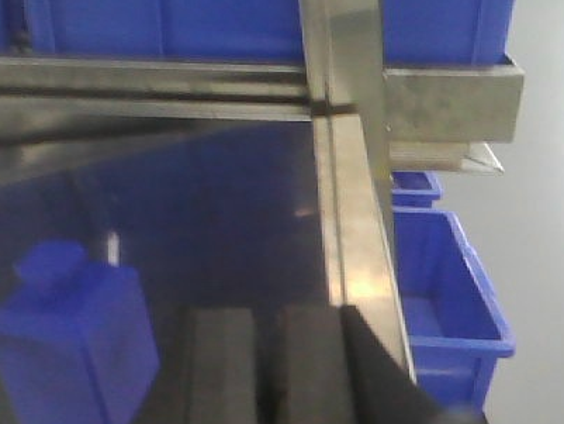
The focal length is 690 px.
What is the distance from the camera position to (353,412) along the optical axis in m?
0.094

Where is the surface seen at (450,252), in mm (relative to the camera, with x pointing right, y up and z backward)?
(299, -71, -1243)

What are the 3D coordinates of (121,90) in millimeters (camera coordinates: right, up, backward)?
(-146, 110, -618)

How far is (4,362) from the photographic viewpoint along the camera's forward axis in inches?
10.65

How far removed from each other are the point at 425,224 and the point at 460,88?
701 millimetres

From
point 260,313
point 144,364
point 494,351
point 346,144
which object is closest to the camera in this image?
point 144,364

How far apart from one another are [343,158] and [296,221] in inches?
3.26

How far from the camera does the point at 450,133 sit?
64.0cm

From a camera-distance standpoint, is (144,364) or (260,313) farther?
(260,313)

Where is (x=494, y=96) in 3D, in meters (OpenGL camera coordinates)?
(0.190, 0.104, -0.620)

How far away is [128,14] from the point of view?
611 mm

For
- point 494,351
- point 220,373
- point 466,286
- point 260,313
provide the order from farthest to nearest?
point 466,286 → point 494,351 → point 260,313 → point 220,373

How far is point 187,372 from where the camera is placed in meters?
0.098

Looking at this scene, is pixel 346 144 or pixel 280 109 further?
pixel 280 109

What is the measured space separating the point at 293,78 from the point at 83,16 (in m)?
0.198

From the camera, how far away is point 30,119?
59.5cm

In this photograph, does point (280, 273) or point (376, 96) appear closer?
point (280, 273)

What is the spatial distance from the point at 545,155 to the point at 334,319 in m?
2.061

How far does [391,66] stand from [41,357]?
44.8 centimetres

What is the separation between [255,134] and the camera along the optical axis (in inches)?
21.70

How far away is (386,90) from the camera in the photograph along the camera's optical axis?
2.007 ft

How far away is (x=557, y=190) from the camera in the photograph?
6.059 feet

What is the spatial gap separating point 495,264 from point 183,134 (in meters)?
1.201
